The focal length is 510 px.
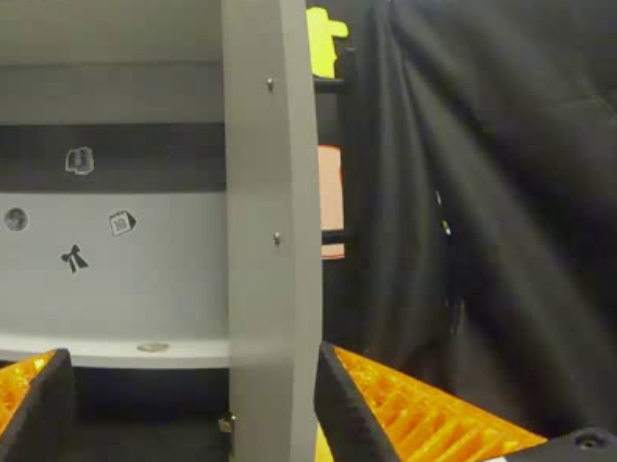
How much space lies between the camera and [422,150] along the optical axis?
134.0 cm

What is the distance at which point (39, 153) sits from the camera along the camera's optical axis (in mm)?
696

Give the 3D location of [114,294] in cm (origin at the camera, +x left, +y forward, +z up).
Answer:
(29.2, 73.3, -11.9)

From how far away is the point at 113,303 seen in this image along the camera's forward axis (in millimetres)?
732

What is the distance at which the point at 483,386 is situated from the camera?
1.138 metres

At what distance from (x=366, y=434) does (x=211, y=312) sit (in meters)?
0.667

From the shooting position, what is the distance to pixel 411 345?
4.234 feet

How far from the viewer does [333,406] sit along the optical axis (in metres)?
0.140

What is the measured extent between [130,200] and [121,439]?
412mm

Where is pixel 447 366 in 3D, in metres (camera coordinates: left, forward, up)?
(-0.384, 1.282, -0.418)

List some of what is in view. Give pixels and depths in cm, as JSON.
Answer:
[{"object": "cabinet", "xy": [69, 22], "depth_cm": 53.8}]

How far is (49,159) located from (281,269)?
59.3 centimetres

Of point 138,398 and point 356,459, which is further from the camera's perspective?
point 138,398

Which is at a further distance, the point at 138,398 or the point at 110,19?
the point at 138,398

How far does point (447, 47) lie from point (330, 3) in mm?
443

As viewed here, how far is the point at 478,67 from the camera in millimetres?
1134

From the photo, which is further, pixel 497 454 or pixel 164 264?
pixel 164 264

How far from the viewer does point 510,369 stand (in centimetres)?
106.8
